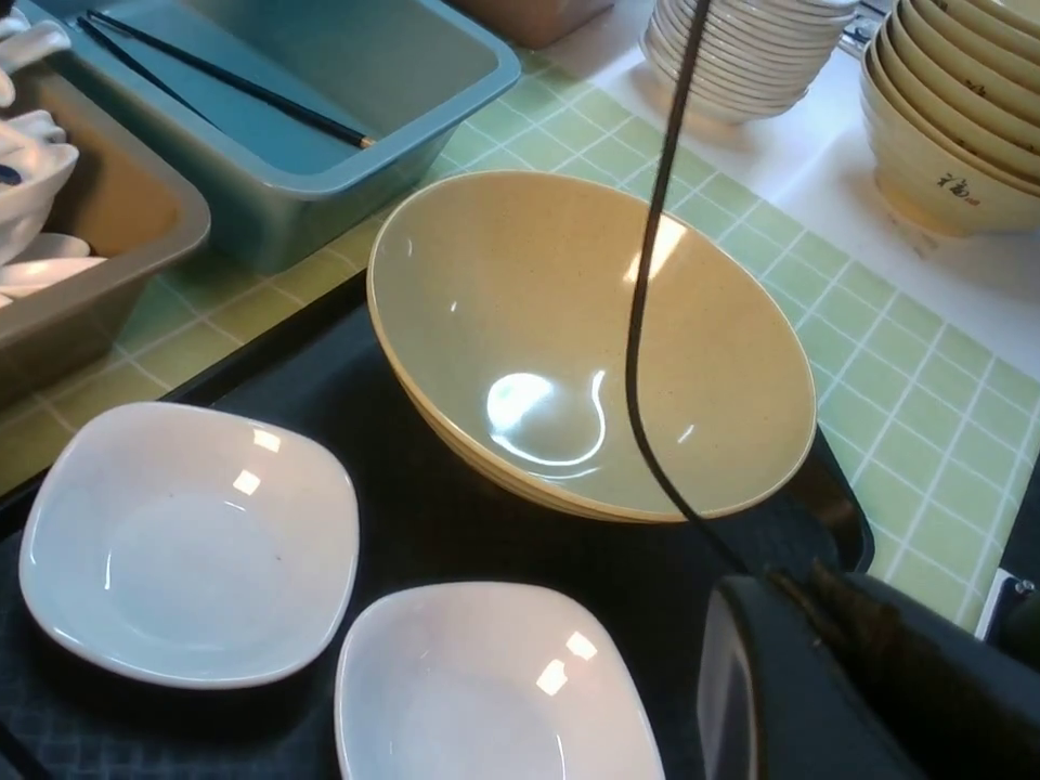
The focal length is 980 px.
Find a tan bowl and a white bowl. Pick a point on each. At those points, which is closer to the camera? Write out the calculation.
Tan bowl: at (507, 245), depth ≈ 54.2 cm
White bowl: at (190, 532), depth ≈ 42.5 cm
Depths: 42.5 < 54.2
Closer: white bowl
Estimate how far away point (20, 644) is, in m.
0.379
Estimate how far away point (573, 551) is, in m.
0.480
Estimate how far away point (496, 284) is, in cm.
54.3
